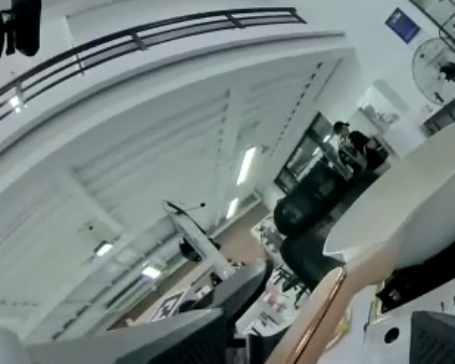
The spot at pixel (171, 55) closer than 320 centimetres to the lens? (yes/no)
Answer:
yes
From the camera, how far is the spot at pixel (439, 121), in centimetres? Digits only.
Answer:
207.6
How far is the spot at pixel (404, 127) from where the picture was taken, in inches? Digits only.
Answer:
96.8
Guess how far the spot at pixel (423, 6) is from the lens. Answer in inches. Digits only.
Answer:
70.5
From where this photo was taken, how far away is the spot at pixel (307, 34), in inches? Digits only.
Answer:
99.3
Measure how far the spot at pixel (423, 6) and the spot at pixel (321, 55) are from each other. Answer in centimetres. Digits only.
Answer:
160.5
